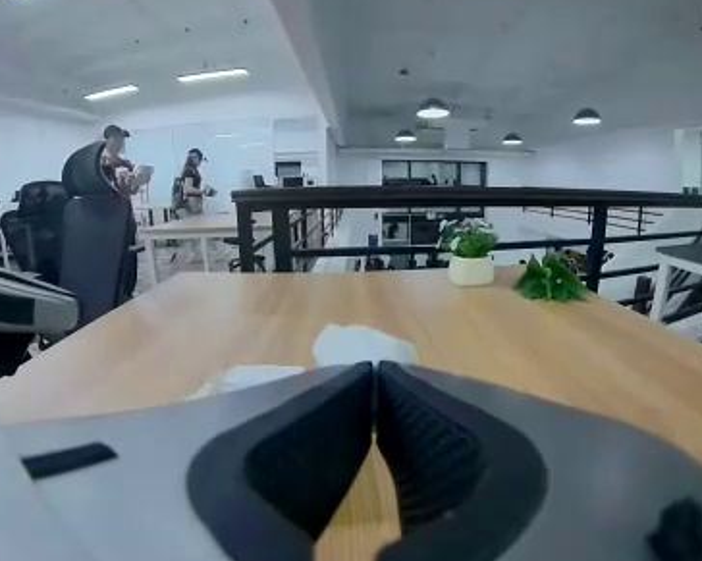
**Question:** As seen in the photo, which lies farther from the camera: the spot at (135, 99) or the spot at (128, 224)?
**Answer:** the spot at (135, 99)

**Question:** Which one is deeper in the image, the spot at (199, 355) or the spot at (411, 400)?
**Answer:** That would be the spot at (199, 355).

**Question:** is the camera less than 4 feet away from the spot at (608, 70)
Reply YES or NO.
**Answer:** NO

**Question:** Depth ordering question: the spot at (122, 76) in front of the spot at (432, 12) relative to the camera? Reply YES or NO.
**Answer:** NO

